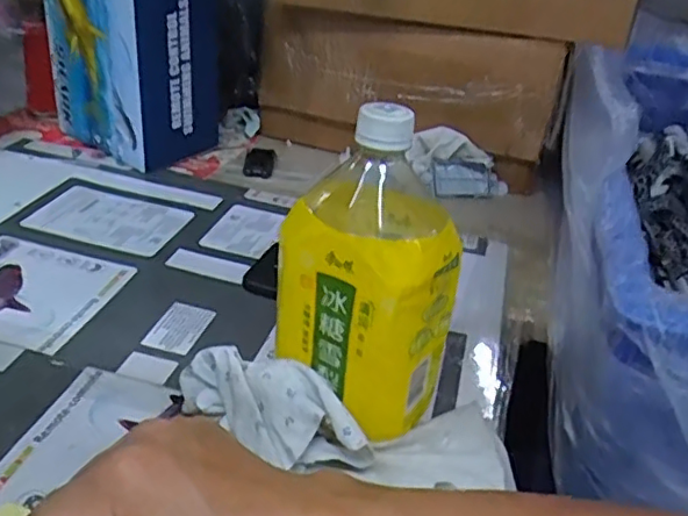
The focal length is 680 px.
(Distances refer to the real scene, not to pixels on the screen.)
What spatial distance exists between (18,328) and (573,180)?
468mm

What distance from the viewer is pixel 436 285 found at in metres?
0.39

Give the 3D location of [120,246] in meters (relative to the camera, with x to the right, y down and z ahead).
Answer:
(-0.194, -0.010, 0.589)

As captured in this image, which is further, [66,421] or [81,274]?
[81,274]

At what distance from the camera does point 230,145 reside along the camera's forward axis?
819 millimetres

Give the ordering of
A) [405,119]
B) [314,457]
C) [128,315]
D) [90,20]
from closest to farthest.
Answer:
1. [405,119]
2. [314,457]
3. [128,315]
4. [90,20]

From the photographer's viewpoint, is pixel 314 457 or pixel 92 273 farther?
pixel 92 273

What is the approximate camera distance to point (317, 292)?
0.38 metres

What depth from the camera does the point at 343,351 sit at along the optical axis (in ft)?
1.27

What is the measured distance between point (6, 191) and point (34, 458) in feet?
1.18

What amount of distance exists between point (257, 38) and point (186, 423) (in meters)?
0.60

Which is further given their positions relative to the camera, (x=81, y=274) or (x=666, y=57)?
(x=666, y=57)

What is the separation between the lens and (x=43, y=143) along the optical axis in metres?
0.76

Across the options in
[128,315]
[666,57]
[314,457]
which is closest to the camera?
[314,457]

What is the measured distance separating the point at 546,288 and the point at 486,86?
0.25 m

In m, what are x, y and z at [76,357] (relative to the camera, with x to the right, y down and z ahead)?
(-0.185, 0.069, 0.468)

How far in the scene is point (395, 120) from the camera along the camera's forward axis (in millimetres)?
348

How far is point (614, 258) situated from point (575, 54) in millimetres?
359

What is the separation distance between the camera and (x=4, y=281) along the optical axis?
1.743 ft

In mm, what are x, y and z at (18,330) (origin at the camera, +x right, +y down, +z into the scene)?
(-234, 52, 487)

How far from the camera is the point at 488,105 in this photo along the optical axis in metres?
0.74

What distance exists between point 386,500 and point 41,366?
261 mm

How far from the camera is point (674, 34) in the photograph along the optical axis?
1042 mm
